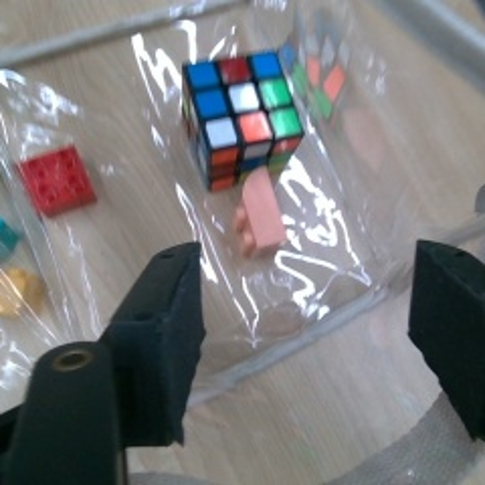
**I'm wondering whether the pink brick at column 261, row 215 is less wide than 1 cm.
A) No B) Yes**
A)

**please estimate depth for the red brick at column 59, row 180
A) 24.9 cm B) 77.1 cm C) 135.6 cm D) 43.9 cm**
A)

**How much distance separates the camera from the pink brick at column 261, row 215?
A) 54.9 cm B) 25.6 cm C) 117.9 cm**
B)

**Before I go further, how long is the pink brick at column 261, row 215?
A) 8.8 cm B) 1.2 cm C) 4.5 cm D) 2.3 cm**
C)

